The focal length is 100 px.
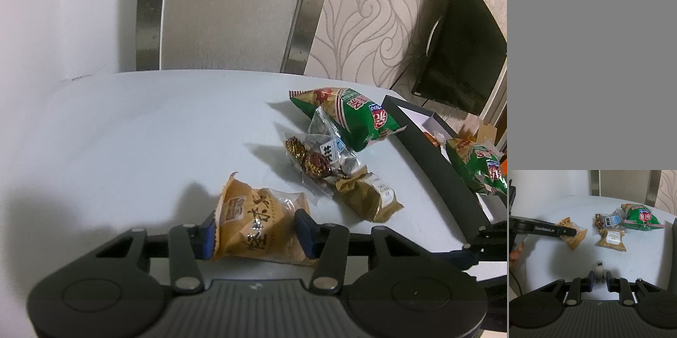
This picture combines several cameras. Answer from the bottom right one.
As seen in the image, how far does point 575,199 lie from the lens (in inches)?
16.63

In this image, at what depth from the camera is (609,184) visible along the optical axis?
17.86 inches

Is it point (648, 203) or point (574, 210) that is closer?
point (574, 210)

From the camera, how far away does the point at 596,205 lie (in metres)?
0.357

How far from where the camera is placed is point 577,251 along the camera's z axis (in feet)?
0.700

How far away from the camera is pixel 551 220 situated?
306 millimetres

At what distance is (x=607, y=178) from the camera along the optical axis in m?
0.430

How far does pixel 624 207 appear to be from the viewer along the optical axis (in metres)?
0.272

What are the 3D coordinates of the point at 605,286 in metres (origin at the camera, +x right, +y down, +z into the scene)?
(0.021, 0.056, 0.159)

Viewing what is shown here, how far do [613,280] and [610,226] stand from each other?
0.580ft

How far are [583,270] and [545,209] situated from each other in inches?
14.80

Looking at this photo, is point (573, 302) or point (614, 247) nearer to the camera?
point (573, 302)

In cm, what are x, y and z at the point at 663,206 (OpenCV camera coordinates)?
(43.0, -29.7, 42.4)

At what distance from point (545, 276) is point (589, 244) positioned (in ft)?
0.398

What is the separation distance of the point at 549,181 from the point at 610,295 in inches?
23.95

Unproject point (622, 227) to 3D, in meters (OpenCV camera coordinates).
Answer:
(0.075, -0.069, 0.239)

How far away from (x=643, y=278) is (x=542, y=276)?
0.671ft

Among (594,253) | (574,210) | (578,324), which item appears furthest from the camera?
(574,210)

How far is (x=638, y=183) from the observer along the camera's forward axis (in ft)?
1.226

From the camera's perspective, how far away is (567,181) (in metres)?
0.505

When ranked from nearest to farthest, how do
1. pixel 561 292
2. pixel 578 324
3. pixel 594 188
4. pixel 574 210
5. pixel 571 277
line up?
pixel 578 324
pixel 561 292
pixel 571 277
pixel 574 210
pixel 594 188

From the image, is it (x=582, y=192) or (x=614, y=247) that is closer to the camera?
(x=614, y=247)

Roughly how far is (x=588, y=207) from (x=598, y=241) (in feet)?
0.658
